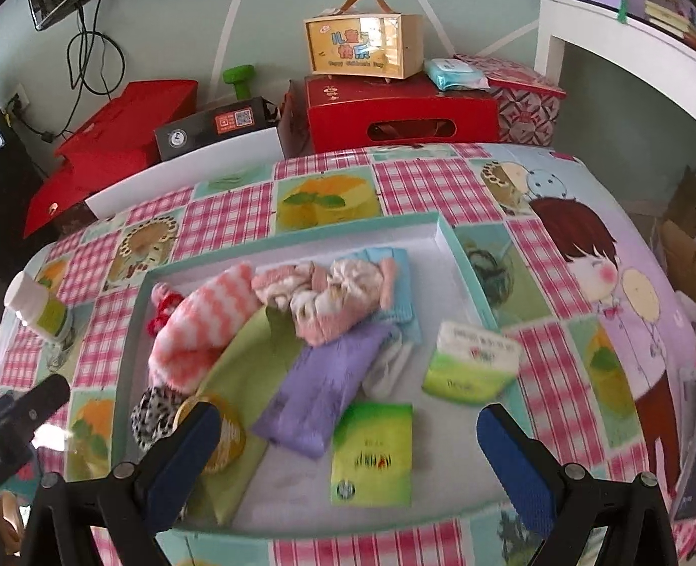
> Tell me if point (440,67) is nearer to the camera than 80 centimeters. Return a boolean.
True
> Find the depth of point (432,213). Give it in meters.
0.264
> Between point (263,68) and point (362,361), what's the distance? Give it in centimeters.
69.5
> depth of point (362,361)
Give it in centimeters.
17.9
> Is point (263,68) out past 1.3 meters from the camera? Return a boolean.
False
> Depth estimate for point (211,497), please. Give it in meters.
0.155
